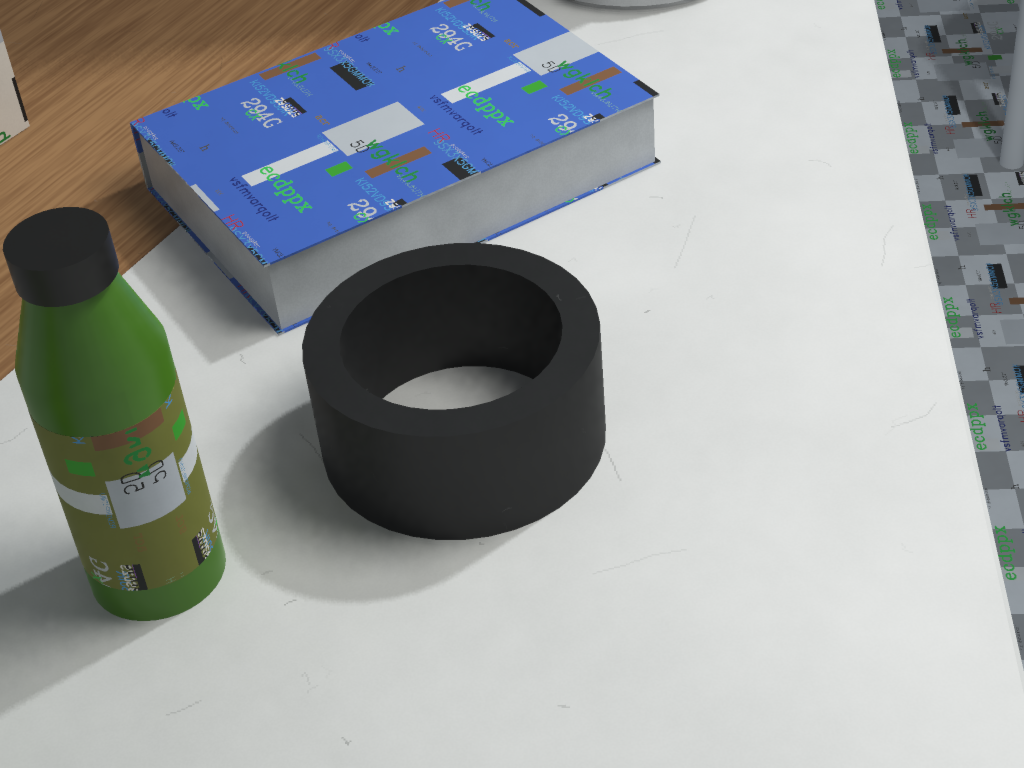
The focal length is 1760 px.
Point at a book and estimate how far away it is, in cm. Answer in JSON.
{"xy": [393, 147], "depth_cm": 70.6}
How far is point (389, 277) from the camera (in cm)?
62.1
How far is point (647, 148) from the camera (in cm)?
73.7
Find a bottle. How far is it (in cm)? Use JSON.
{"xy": [111, 420], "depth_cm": 51.5}
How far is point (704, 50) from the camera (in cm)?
80.9
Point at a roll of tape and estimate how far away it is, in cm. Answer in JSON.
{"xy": [465, 448], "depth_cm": 56.2}
